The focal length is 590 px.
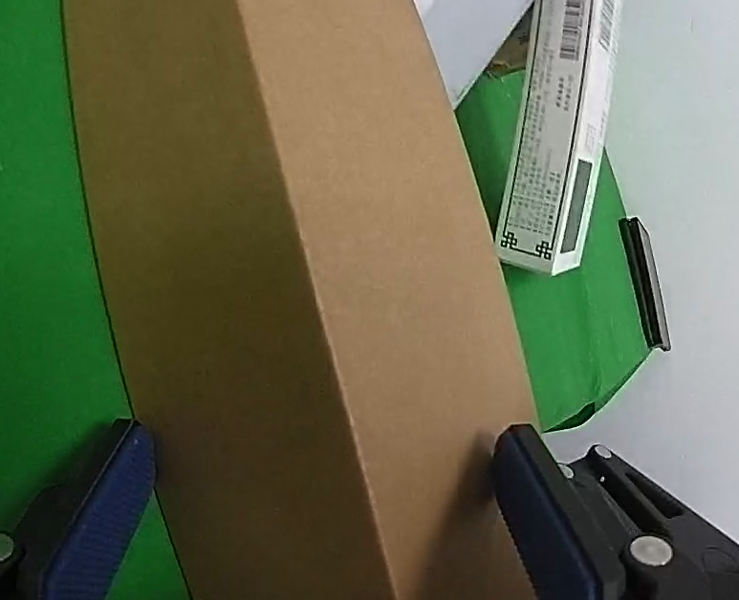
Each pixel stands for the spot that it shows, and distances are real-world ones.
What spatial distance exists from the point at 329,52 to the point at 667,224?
76.8 centimetres

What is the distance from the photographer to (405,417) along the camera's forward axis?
10.5 cm

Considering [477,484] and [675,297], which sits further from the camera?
[675,297]

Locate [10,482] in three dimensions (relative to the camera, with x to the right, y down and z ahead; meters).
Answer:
(-0.071, 0.038, 0.098)

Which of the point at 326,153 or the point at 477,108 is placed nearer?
the point at 326,153

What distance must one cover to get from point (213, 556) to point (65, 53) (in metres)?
0.126

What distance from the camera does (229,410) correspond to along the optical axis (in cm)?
10.5

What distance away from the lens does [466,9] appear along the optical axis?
0.794 feet

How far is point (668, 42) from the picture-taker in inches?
28.43

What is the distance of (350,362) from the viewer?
9.6 cm

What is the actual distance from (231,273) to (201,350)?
0.017 metres

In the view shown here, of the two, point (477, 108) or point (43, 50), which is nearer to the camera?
point (43, 50)

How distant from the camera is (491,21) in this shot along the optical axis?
0.840ft

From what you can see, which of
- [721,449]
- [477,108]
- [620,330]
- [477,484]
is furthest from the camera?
[721,449]

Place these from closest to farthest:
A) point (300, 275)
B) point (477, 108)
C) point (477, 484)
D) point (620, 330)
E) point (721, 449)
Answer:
1. point (300, 275)
2. point (477, 484)
3. point (477, 108)
4. point (620, 330)
5. point (721, 449)

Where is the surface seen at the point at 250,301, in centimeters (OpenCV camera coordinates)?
(-2.1, 0.0, 10.1)

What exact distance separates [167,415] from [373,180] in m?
0.064

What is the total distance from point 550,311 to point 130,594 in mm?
328

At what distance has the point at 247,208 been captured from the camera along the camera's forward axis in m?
0.099

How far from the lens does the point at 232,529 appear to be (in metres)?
0.108

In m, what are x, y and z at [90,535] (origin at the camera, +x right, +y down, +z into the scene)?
(-0.044, 0.038, 0.081)

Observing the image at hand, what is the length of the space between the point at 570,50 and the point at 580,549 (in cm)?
27.3

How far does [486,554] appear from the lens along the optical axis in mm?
115
